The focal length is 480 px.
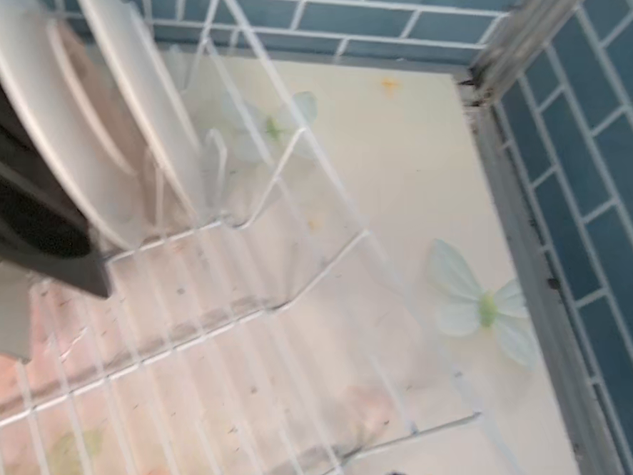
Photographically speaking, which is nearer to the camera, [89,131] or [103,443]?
[89,131]

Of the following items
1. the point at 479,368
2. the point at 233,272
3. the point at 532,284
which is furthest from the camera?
the point at 532,284

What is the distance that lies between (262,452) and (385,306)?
0.507ft

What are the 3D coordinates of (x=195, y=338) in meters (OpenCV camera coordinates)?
(-0.094, 0.074, 0.362)

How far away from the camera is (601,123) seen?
1.710ft

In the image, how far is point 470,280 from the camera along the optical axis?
0.473m

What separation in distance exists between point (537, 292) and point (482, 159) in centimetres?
13.8

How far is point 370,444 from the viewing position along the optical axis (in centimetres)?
37.8

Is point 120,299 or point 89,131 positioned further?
point 120,299

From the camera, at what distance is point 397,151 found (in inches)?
20.35

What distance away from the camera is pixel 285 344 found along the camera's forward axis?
0.389 meters

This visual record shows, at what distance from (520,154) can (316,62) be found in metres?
0.244

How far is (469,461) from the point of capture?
0.399 m

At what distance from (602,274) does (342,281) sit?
0.783 feet

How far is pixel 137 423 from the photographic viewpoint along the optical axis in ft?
1.065

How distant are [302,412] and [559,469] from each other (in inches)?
7.63

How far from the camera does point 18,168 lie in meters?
0.241

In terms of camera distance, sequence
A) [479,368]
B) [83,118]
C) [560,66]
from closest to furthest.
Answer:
[83,118], [479,368], [560,66]

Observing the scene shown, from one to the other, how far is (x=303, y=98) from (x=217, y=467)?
1.117ft

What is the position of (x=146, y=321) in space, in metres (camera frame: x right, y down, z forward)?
(-0.133, 0.062, 0.358)

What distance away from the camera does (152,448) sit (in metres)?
0.321

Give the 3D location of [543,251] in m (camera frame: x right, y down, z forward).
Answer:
(0.218, 0.013, 0.576)

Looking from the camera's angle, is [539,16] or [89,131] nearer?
[89,131]
